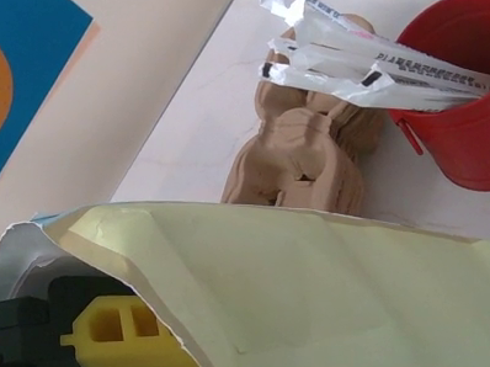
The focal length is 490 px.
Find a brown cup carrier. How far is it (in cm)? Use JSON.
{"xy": [299, 160], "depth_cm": 41.1}
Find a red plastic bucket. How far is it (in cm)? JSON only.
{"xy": [483, 30], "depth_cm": 33.4}
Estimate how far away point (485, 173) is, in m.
0.354
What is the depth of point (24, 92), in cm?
67.1
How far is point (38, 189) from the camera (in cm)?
73.2
